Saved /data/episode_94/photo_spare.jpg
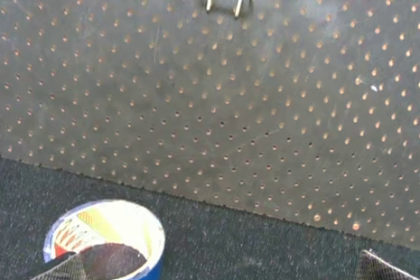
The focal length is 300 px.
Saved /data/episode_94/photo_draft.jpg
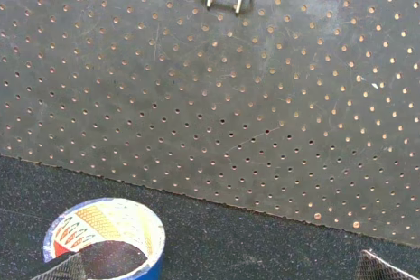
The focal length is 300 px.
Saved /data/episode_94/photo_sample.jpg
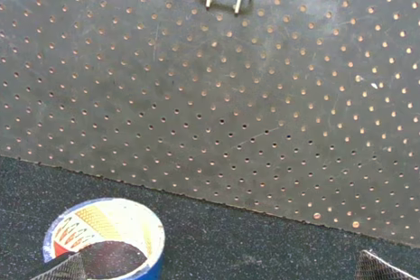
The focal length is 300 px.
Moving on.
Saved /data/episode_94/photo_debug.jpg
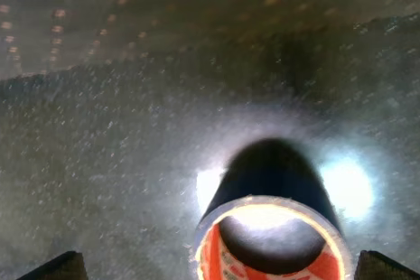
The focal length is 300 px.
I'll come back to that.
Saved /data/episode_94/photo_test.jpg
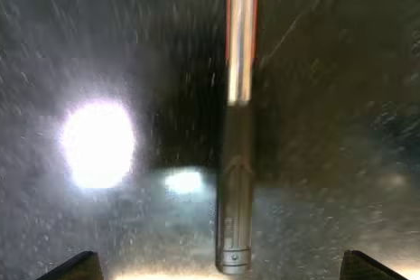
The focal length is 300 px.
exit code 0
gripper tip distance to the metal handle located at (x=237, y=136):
3.1 inches
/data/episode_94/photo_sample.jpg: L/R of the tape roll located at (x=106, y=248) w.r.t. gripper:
Left
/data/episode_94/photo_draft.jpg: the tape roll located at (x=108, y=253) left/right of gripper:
Left
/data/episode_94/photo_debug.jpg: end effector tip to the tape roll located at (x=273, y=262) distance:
4.4 inches
